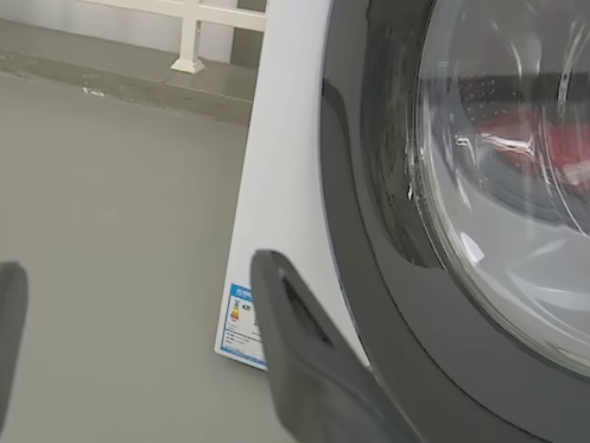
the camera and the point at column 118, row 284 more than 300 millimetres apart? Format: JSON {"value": true}
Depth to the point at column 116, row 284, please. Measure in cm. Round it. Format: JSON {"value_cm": 78}
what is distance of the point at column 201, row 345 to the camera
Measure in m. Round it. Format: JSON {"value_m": 0.73}
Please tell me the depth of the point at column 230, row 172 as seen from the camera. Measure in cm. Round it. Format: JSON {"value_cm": 108}
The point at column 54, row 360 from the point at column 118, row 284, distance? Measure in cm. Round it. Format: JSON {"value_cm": 16}
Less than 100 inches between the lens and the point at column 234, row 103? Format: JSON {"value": true}
